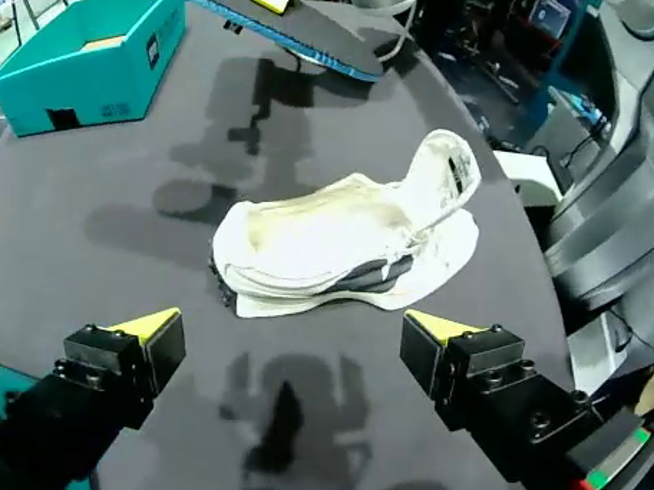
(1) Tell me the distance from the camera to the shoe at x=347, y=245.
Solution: 0.246 metres
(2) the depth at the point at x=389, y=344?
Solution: 0.302 metres
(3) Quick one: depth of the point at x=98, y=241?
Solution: 0.284 metres
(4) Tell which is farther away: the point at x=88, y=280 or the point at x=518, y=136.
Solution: the point at x=518, y=136
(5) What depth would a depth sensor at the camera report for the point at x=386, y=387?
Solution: 0.281 metres
